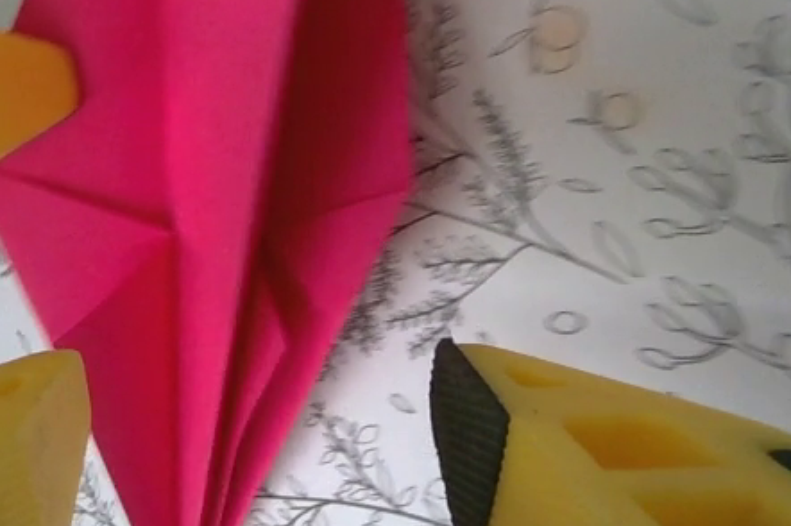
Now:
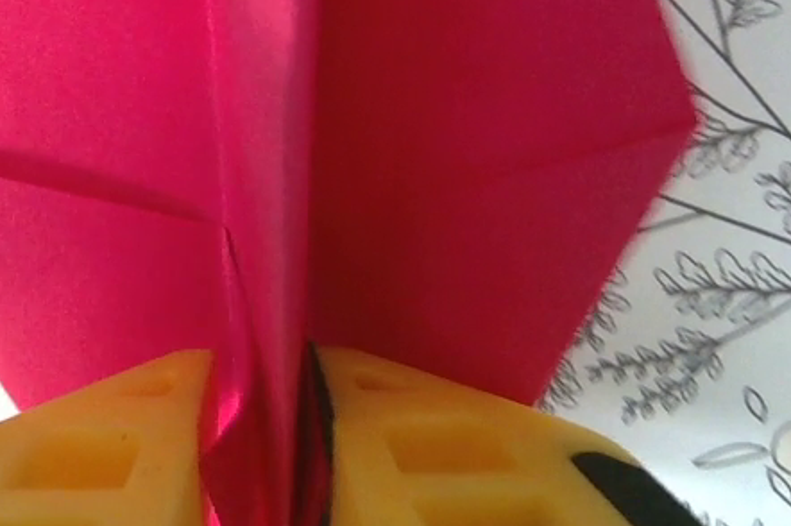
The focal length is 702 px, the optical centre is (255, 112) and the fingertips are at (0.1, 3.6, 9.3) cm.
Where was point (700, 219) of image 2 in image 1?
[435, 216]
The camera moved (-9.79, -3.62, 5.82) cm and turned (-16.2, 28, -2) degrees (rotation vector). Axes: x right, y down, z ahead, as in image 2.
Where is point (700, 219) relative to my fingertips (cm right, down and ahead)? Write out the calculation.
Same point in image 1: (435, 216)
Lens distortion: small
Corrected for the turn = (435, 216) rotated by (16.2, -28, 2) degrees = (82, 12)
Shift in x = 82 - 700 = -618 px
Pixels from centre = 82 - 255 = -173 px
Depth = (focal length * move right - pixels from centre * move ahead) / shift = (702 * (-9.79) - (-173) * 5.82) / (-618) = (-6872.58 - (-1006.86)) / (-618) = -5865.72 / (-618) = 9.5 cm
Right of the camera = (x - centre x) * depth / focal length = (700 - 255) * 9.5 / 702 = 6.0 cm
Down from the camera = (y - centre y) * depth / focal length = (219 - 112) * 9.5 / 702 = 1.4 cm
From the fingertips = (right, down, depth) - fingertips = (6.0, 1.4, 9.5) - (0.1, 3.6, 9.3) = (5.9, -2.2, 0.2) cm
Between the fingers? no
